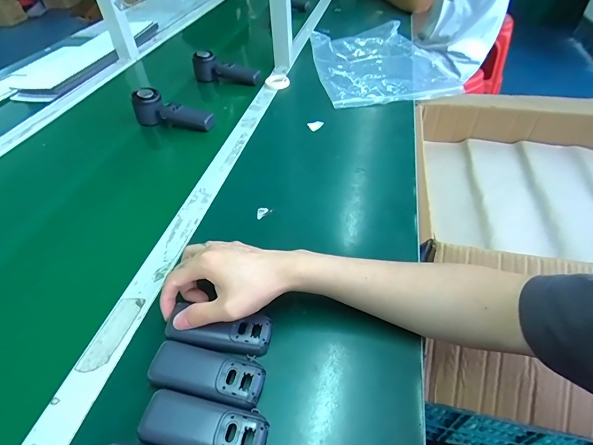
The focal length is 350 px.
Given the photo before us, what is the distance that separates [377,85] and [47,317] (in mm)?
947

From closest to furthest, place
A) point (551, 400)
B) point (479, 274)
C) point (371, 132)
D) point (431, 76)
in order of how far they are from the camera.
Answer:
1. point (479, 274)
2. point (551, 400)
3. point (371, 132)
4. point (431, 76)

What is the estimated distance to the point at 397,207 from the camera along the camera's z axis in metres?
0.505

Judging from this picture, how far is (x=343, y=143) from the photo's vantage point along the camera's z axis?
0.630 metres

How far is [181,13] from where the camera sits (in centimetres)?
127.4

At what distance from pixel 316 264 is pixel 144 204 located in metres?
0.747

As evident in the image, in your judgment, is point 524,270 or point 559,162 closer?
point 524,270

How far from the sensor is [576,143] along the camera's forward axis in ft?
2.389

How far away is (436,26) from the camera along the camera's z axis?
52.77 inches

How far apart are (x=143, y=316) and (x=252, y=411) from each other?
16.6 centimetres

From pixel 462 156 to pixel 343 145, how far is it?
296 millimetres

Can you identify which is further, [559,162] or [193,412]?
[559,162]

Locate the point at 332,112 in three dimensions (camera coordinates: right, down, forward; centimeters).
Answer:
(7.4, -22.5, 70.6)

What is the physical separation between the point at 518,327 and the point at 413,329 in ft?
0.303

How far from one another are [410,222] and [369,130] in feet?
0.840

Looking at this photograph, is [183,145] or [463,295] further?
[183,145]

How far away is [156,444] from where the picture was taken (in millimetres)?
287

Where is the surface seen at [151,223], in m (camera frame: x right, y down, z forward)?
(-0.407, 0.004, 0.973)

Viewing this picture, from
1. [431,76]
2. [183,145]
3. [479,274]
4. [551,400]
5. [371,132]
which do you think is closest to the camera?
[479,274]

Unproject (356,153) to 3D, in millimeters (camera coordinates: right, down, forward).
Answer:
(107, -121, 613)

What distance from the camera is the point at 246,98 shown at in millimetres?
848

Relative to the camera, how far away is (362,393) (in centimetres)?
32.9

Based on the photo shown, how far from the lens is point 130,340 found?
0.371 m
